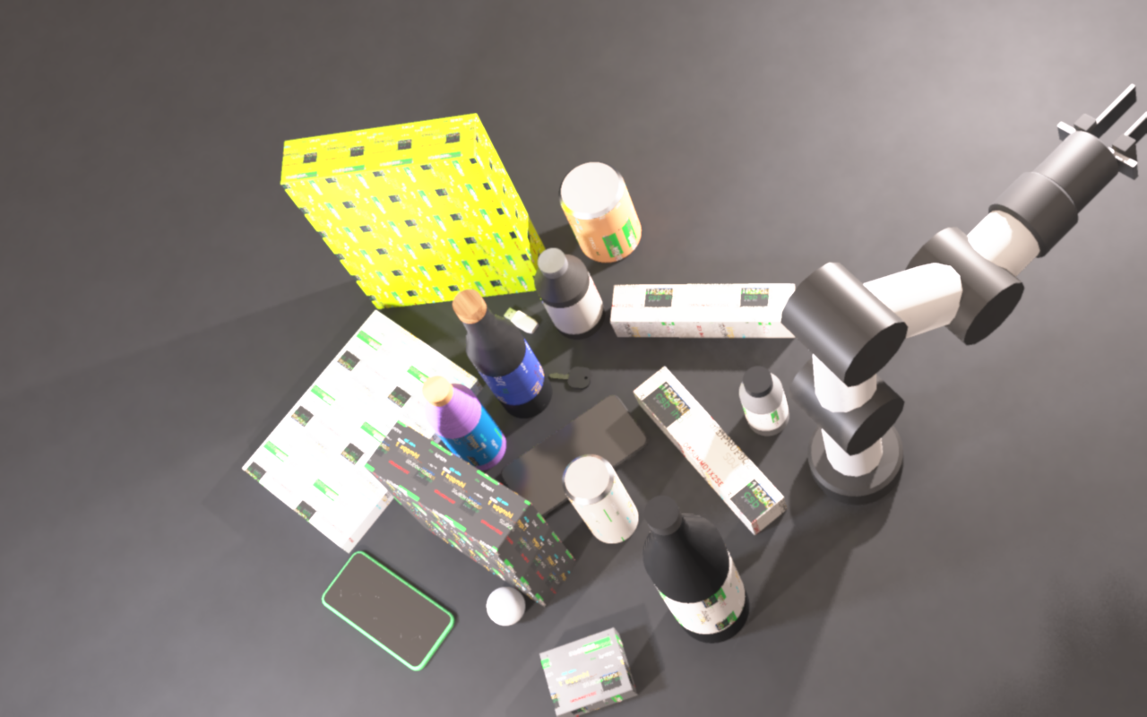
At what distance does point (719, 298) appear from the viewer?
5.279 ft

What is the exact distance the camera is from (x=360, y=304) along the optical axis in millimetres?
1763

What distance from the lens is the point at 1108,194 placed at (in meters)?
1.60

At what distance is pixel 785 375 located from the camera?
1.60 metres

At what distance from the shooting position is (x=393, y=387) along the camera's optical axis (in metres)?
1.68

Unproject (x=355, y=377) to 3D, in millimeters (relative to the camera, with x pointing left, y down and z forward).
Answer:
(252, 22, 1694)

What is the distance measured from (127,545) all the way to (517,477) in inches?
18.52

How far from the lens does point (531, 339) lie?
5.542ft

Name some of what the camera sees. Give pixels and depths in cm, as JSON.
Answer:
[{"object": "USB stick", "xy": [521, 320], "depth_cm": 169.4}, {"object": "bottle", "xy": [763, 401], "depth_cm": 150.4}]

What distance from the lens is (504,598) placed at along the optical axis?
1523mm

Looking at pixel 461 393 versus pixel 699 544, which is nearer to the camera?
pixel 699 544

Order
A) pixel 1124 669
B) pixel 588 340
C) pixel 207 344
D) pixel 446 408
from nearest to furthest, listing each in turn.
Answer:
pixel 1124 669 < pixel 446 408 < pixel 588 340 < pixel 207 344

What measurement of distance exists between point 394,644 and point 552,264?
438mm

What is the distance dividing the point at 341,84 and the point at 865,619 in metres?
0.97

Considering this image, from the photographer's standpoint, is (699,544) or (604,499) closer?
(699,544)

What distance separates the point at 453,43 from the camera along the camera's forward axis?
1.90 meters

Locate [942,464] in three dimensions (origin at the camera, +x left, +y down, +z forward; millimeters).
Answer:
(-381, 110, 1516)

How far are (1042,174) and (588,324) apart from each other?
1.764 feet
